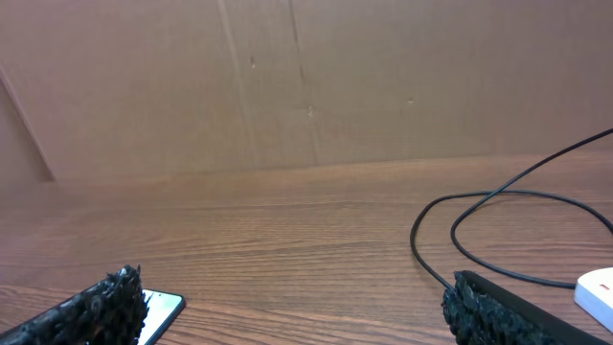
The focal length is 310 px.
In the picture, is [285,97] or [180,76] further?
[180,76]

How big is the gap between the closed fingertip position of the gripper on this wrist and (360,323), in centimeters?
24.1

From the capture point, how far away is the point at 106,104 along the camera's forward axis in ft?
2.50

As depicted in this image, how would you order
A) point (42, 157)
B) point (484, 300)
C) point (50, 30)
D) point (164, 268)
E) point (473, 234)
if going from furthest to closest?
point (42, 157) > point (50, 30) > point (164, 268) > point (473, 234) > point (484, 300)

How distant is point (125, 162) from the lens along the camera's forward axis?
32.22 inches

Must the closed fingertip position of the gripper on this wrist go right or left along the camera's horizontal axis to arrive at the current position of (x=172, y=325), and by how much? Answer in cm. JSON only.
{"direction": "left", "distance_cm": 14.4}

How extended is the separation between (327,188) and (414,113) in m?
0.21

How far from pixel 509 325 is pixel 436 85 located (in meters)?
0.55

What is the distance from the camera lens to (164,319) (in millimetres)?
338

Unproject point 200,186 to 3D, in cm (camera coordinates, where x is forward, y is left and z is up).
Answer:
(69.0, 22.9, -3.4)

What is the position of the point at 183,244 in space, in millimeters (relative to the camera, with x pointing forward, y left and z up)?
(484, 188, -115)

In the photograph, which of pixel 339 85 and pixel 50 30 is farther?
pixel 50 30

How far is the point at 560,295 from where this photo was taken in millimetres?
287

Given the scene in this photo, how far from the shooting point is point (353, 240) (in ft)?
1.37

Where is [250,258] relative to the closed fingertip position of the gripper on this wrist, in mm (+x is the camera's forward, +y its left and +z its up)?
(328, 72, -84)

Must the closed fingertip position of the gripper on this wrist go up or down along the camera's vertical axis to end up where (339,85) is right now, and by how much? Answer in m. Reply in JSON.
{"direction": "up", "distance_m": 0.198}

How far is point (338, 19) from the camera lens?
0.55 meters

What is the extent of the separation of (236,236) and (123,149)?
0.51 m

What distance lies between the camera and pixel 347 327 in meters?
0.30

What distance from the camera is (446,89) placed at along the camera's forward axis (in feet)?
1.79

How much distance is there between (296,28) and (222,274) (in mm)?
444

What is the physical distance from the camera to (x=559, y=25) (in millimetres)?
468

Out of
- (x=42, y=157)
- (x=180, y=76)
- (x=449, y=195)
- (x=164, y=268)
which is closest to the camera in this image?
(x=164, y=268)

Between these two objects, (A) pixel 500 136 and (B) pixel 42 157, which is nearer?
(A) pixel 500 136

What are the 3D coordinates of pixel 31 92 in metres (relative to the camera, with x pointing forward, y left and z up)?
(0.813, 0.720, 0.207)

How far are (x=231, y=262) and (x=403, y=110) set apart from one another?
404 millimetres

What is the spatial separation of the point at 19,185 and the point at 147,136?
493mm
